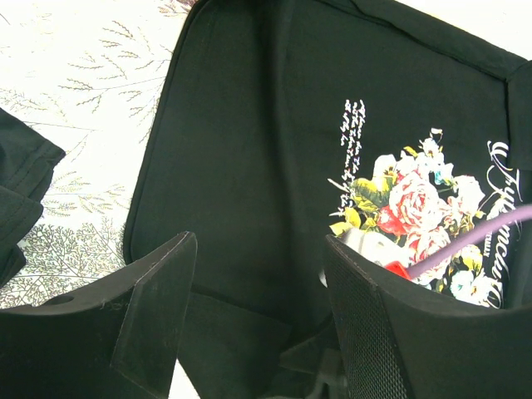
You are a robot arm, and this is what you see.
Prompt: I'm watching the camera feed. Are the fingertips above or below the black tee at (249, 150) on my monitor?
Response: below

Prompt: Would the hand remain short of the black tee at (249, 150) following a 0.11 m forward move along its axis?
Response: yes

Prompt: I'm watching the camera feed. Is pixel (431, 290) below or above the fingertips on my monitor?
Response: below

